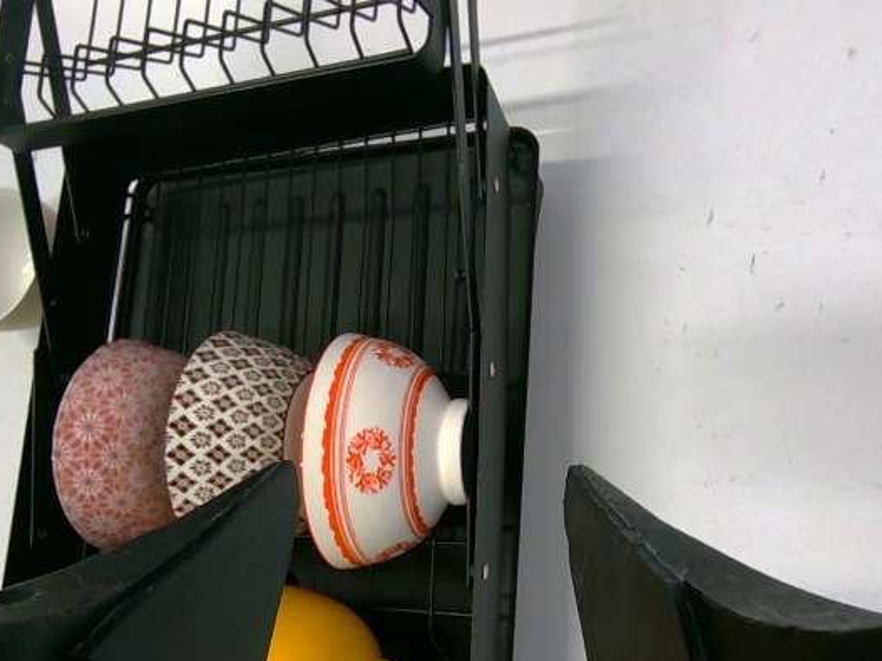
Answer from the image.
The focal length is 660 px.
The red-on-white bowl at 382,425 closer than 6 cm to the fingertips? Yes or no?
no
